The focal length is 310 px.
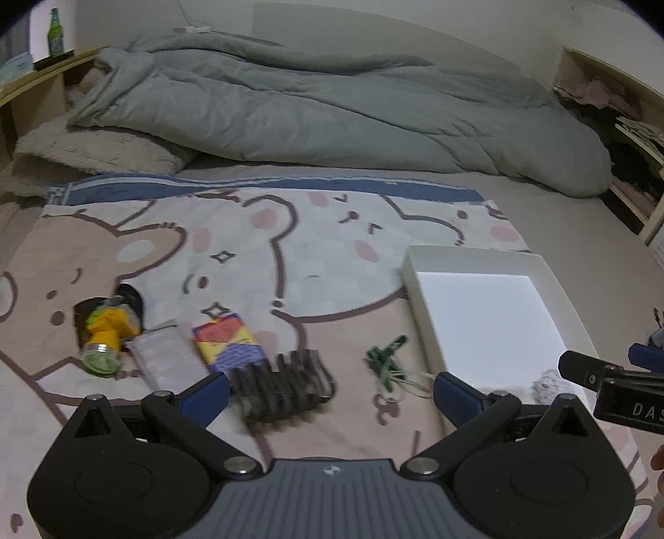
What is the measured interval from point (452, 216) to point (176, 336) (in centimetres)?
54.0

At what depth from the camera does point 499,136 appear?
717mm

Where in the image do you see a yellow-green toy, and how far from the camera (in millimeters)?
(103, 331), 286 millimeters

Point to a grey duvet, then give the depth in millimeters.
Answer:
[332, 120], 632 millimeters

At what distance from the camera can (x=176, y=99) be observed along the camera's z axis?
485 mm

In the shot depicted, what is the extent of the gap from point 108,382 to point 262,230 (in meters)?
0.316

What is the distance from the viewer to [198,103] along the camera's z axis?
1.694 ft

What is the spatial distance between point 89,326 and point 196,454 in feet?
1.075

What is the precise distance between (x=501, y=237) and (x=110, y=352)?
2.212ft

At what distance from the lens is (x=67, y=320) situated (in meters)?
0.312

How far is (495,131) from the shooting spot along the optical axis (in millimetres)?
714

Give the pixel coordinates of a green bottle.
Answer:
[54, 30]

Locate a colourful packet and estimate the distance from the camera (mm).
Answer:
(228,341), 329 mm

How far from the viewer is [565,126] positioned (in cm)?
80.3

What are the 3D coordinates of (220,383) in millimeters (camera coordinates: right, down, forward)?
(-49, 36, 128)

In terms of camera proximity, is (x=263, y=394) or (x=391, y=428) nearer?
(x=263, y=394)

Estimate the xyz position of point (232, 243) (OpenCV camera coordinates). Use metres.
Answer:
(-0.151, -0.091, 0.453)

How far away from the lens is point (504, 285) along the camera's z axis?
468mm

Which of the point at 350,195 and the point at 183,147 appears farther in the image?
the point at 183,147

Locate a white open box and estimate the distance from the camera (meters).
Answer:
(415, 285), 0.398 meters

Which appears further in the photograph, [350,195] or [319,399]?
[350,195]

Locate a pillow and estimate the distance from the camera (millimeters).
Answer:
(96,151), 430 millimeters

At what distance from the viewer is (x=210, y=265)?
422mm
